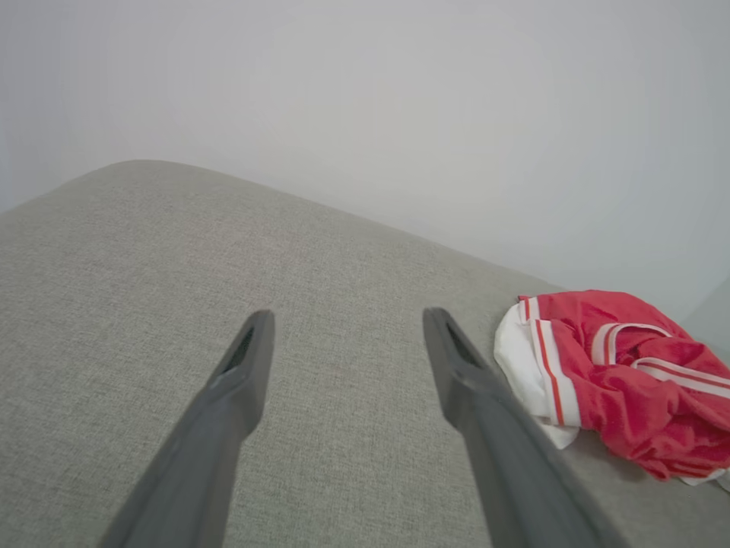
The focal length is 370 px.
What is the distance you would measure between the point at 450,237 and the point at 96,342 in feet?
1.882

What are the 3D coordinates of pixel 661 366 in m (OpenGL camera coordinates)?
(0.234, -0.073, -0.296)

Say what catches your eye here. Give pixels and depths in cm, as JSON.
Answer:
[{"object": "garment", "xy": [642, 380], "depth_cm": 26.1}]

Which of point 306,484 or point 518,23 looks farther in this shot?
point 518,23

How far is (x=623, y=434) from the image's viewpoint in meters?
0.242

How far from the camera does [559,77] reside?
54.1 centimetres

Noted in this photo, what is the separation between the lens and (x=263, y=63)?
52.9 cm

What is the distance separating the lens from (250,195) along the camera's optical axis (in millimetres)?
446

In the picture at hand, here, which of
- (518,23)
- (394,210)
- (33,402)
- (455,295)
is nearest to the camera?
(33,402)

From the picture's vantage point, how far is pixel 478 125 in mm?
578

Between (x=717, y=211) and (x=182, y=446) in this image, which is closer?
(x=182, y=446)

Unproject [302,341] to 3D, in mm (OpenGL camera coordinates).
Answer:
(-45, -49, -269)

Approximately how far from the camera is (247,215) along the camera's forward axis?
398 millimetres

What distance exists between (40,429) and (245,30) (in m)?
0.537

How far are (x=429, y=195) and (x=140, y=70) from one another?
1.629 ft

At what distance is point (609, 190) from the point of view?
640mm

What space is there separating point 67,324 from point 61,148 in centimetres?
56.8

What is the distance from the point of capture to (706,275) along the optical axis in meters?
0.735
